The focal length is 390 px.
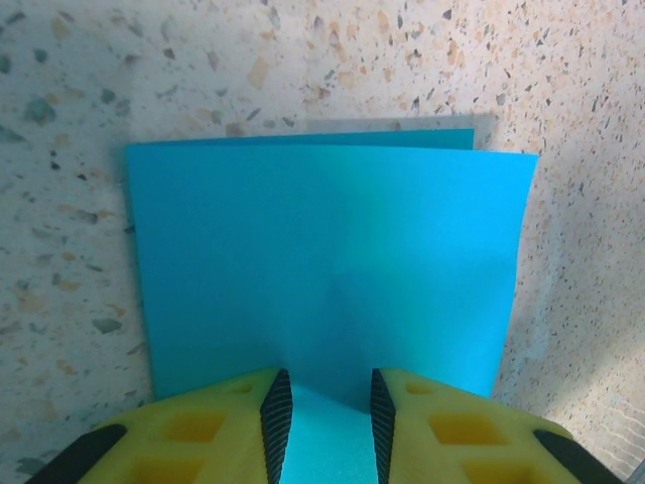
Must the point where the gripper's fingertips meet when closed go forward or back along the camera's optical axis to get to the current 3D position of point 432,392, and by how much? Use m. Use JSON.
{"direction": "back", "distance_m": 0.018}

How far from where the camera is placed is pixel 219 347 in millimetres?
79

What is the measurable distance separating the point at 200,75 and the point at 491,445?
76mm

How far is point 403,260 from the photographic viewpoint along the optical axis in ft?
0.33

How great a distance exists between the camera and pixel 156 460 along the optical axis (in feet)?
0.19

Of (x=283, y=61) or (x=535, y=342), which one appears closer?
(x=283, y=61)

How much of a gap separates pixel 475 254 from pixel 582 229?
0.09 m

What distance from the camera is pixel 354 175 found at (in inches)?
3.36

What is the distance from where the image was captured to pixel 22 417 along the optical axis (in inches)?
2.49

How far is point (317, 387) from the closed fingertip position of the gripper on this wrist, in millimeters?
4

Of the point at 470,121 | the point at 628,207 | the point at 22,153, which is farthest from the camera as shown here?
the point at 628,207

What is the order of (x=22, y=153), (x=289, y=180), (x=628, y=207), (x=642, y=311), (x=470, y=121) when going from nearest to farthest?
(x=22, y=153)
(x=289, y=180)
(x=470, y=121)
(x=628, y=207)
(x=642, y=311)

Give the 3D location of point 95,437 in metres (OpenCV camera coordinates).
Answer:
(-0.035, 0.030, 0.060)

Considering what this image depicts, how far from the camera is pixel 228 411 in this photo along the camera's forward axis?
6.8 cm

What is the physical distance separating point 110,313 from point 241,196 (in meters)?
0.03

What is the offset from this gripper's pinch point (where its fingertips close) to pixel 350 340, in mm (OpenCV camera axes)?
(6, -10, 5)

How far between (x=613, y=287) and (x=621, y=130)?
90 mm

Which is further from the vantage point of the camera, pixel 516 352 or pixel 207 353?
pixel 516 352

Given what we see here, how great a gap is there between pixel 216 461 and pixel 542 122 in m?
0.14

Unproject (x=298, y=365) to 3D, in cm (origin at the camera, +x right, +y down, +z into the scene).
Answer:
(-0.5, 2.9, 9.1)

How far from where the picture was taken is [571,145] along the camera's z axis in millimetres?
145

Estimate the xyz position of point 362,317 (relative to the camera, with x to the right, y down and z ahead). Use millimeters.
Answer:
(10, 19, 98)

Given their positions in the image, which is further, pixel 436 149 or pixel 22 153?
pixel 436 149

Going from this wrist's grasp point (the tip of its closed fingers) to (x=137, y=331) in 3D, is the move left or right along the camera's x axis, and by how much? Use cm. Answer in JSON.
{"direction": "left", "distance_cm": 3.5}

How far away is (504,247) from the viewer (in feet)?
0.41

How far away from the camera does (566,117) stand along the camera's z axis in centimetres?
13.8
